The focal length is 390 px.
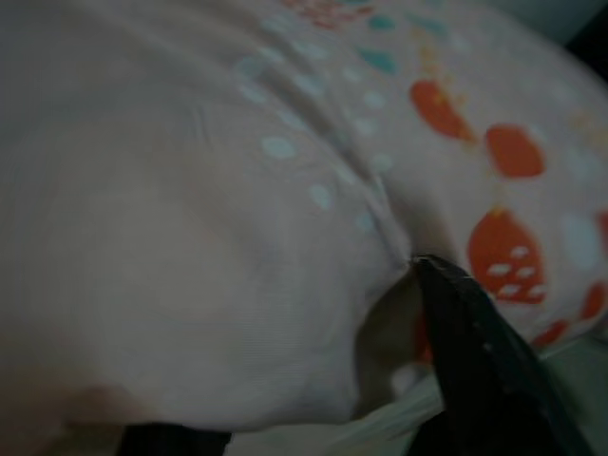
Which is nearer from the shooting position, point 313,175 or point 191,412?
point 191,412

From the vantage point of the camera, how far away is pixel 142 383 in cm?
6.3

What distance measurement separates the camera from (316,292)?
0.082m

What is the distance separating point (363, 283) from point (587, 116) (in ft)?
0.414

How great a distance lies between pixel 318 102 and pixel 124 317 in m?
0.070

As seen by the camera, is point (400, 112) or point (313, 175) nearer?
point (313, 175)

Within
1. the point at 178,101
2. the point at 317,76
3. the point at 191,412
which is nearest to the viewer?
the point at 191,412

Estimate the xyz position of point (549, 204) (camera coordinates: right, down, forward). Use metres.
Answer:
(0.074, -0.007, 0.118)

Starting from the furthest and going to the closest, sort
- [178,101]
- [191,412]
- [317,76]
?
[317,76], [178,101], [191,412]

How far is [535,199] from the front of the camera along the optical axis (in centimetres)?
11.7

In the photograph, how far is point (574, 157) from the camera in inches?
5.18

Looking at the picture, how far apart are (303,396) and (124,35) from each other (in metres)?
0.093

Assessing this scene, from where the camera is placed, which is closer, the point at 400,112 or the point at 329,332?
the point at 329,332

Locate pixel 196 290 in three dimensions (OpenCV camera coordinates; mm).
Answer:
(-19, 11, 67)

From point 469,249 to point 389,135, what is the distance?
0.128 feet

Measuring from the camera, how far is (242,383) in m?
0.069

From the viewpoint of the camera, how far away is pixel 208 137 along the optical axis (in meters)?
0.081

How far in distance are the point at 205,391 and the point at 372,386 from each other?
59 millimetres

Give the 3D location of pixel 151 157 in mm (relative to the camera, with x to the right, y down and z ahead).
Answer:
(-29, -13, 74)

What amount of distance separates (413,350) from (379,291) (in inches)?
0.94

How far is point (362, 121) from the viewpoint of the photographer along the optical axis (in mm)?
107

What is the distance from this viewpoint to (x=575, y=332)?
0.130 metres

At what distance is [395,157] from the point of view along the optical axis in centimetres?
10.6
